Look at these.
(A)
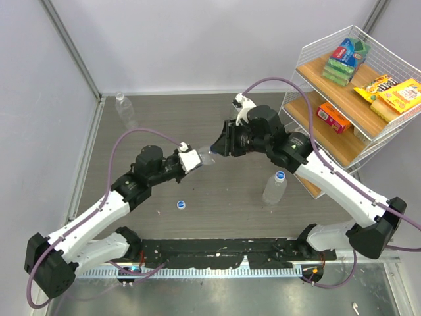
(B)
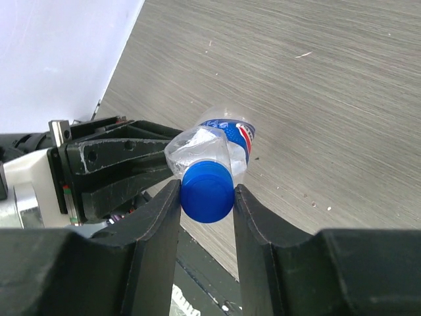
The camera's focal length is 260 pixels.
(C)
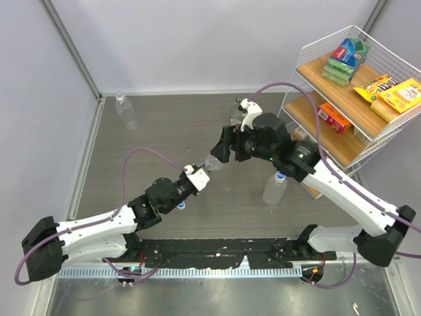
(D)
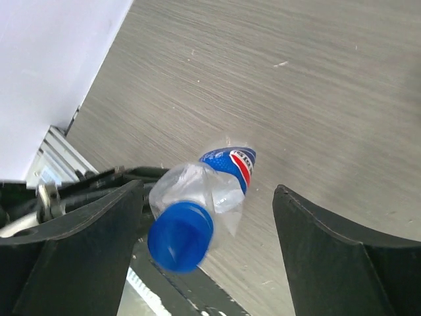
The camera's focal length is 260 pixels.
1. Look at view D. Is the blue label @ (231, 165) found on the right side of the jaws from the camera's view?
Yes.
